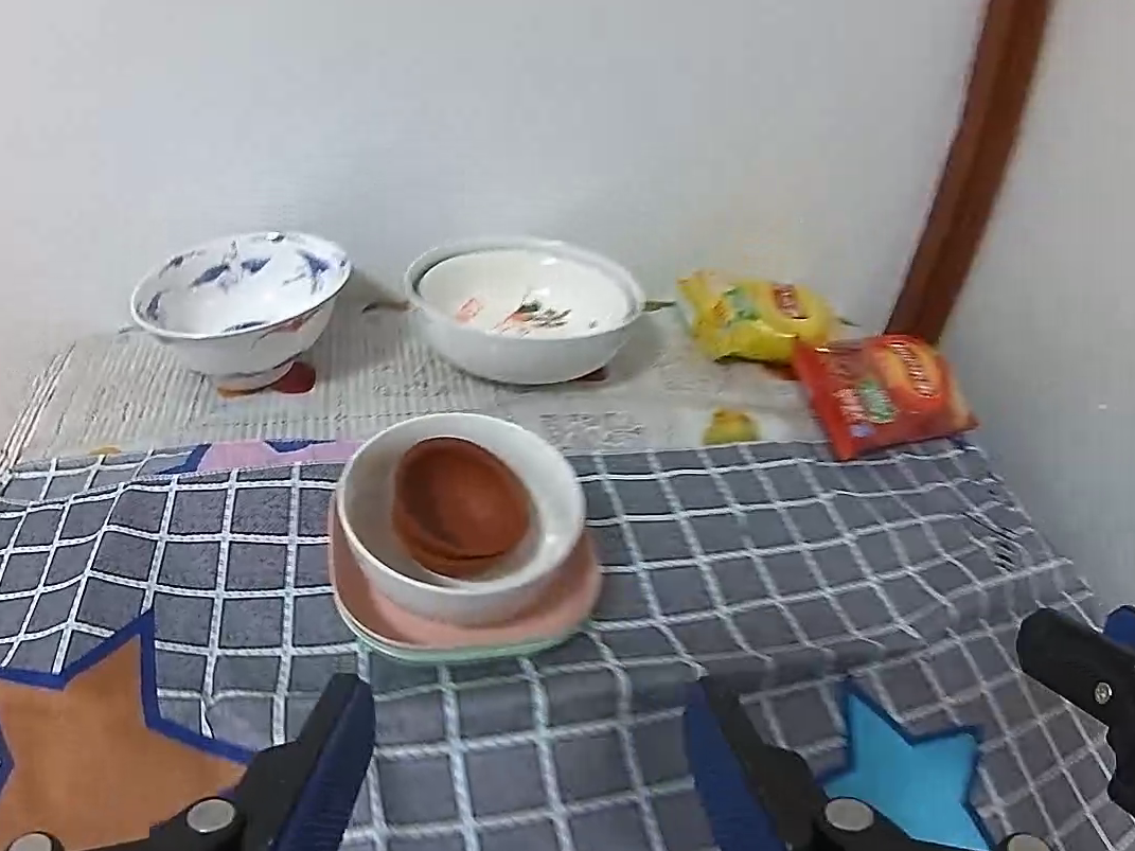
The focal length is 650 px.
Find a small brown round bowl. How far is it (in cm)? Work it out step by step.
Position in the image: (460, 506)
Opposite edges: (408, 449), (499, 558)
Apparent span = √((499 − 408)² + (558 − 449)²) = 142 px
True span ≈ 7.4 cm
Distance from the camera = focal length × true span / apparent span = 650 × 7.4 / 142 = 33.9 cm
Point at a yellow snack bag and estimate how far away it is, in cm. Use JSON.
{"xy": [754, 319], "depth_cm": 55.8}
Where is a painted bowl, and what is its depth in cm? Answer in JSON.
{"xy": [242, 304], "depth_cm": 52.1}
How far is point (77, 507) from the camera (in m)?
0.364
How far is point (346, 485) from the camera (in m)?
0.316
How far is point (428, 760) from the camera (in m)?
0.292
